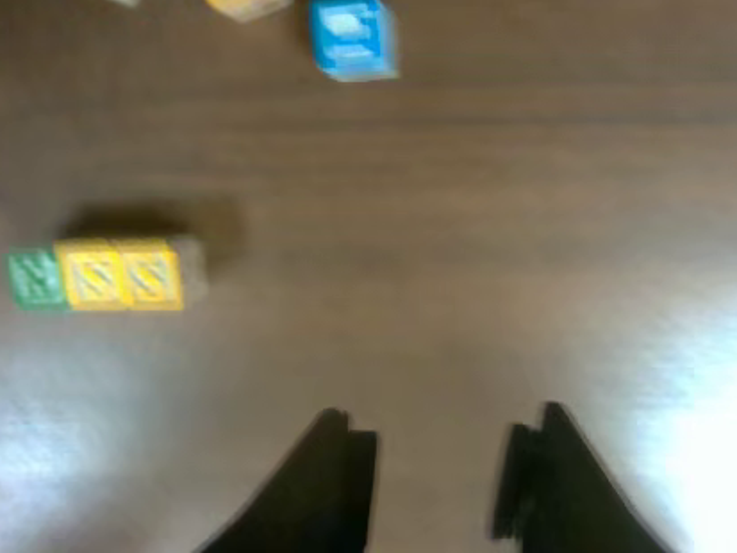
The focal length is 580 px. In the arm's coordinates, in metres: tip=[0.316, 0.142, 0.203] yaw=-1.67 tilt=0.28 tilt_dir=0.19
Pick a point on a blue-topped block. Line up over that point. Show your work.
Blue-topped block: at (350, 18)
Where the gripper would land: (438, 232)
Gap right in the image ≈ -0.040 m
Gap up in the image ≈ 0.103 m
Image right, in the arm's axes = (cos(yaw), sin(yaw)) = (cos(-1.67), sin(-1.67)) = (-0.099, -0.995)
Image up, in the arm's axes = (-sin(yaw), cos(yaw)) = (0.995, -0.099)
Move = gap right × image right + gap up × image up = -0.040 × (-0.099, -0.995) + 0.103 × (0.995, -0.099) = (0.106, 0.030) m
Goal = tip + move = (0.316, 0.142) + (0.106, 0.030) = (0.422, 0.172) m
Distance to move = √(0.106² + 0.030²) = 0.110 m
Already lined up (within 0.02 m)? 0.110 ≥ 0.02, so no
